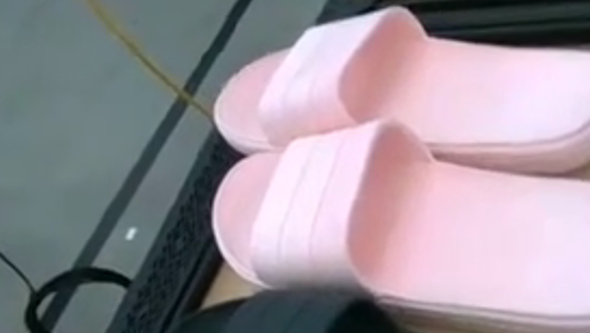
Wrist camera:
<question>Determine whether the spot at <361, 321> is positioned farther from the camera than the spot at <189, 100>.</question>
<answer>nope</answer>
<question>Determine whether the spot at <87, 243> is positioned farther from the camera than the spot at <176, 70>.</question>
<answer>nope</answer>
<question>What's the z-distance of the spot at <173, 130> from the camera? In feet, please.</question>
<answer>7.3 feet</answer>
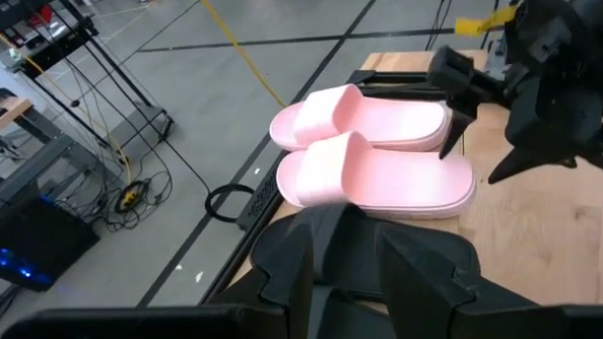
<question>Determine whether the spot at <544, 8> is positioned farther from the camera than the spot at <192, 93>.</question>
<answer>nope</answer>
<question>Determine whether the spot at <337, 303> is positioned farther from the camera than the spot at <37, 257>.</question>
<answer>nope</answer>
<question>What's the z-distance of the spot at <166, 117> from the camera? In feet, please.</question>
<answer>9.4 feet</answer>
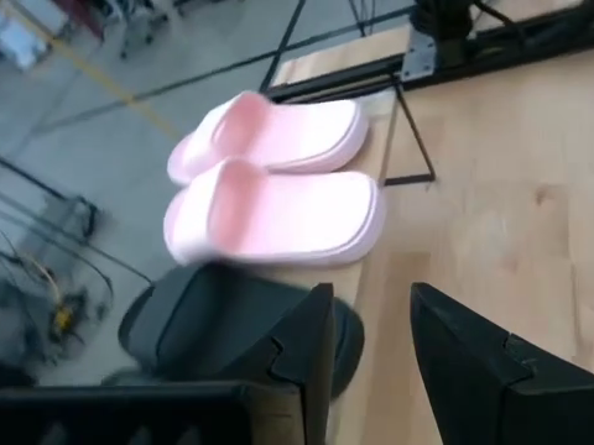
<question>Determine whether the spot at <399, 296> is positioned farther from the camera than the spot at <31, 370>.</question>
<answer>nope</answer>
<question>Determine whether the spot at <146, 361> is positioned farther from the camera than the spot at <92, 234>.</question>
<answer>nope</answer>
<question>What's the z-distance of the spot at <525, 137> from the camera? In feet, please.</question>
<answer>1.6 feet</answer>
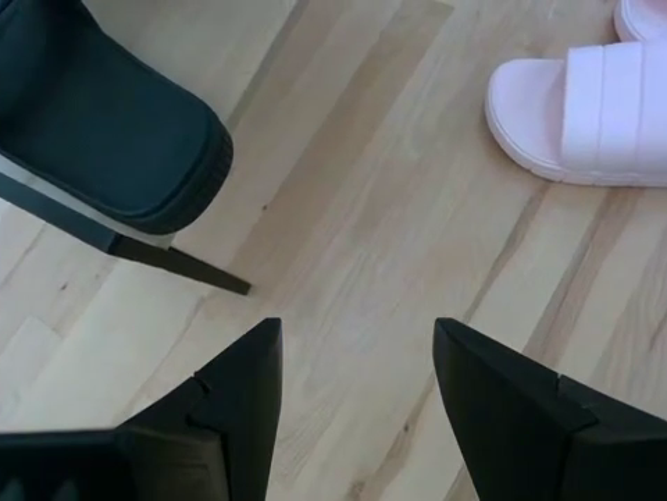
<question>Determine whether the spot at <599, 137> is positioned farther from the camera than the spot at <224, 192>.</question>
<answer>nope</answer>
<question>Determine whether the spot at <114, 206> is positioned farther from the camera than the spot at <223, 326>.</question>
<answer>nope</answer>
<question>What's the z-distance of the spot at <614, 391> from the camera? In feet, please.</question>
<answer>1.1 feet</answer>
